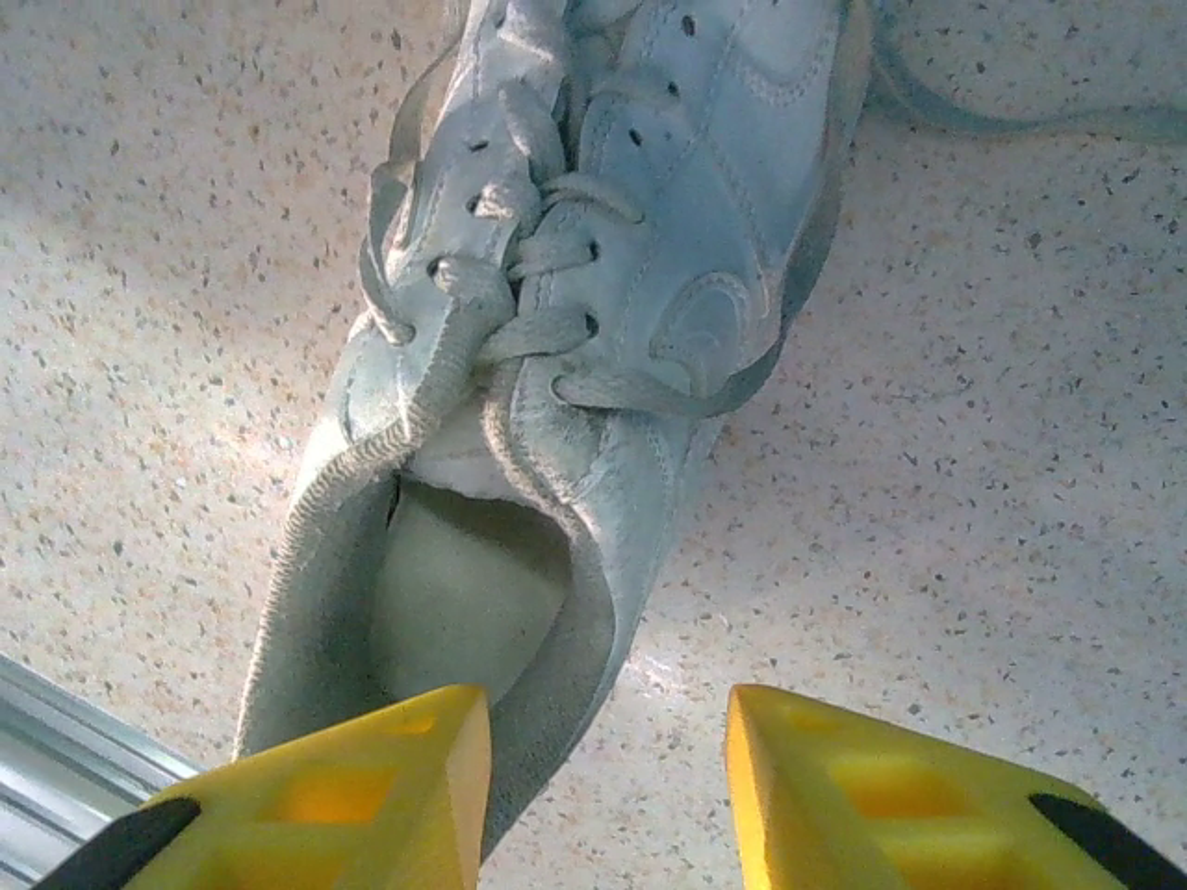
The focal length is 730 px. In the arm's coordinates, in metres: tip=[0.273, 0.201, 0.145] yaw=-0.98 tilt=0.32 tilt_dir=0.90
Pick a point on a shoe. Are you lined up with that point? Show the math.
Shoe: pixel (590, 264)
Where the gripper would land: (630, 600)
Error right in the image: about -0.006 m
Error up in the image: about 0.061 m
Image right, in the arm's axes = (cos(yaw), sin(yaw)) = (cos(-0.98), sin(-0.98)) = (0.557, -0.830)
Image up, in the arm's axes = (-sin(yaw), cos(yaw)) = (0.830, 0.557)
Move = error right * image right + error up * image up = -0.006 * (0.557, -0.830) + 0.061 * (0.830, 0.557) = (0.047, 0.039) m
Target = tip + move = (0.273, 0.201) + (0.047, 0.039) = (0.320, 0.240) m
Distance to move = sqrt(0.047^2 + 0.039^2) = 0.061 m
Lined up (within 0.02 m)? 0.061 >= 0.02, so no
